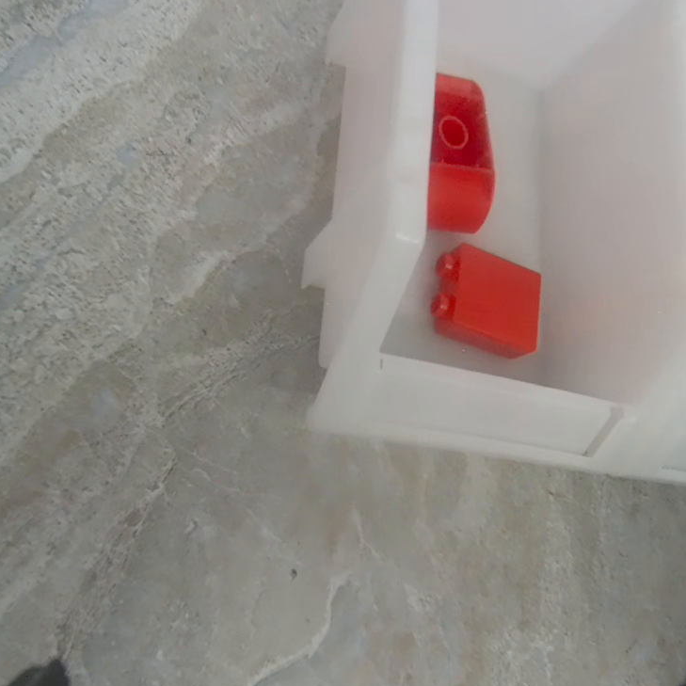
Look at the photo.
Operator: Which image half, right or left, should the arm drop a lid in so it shares a side with the red lego at pixel [490, 292]?
Robot: right
Operator: Which side edge of the image, left or right, would the red lego at pixel [490, 292] reach first if pushed sideways along the shortest route out?
Robot: right
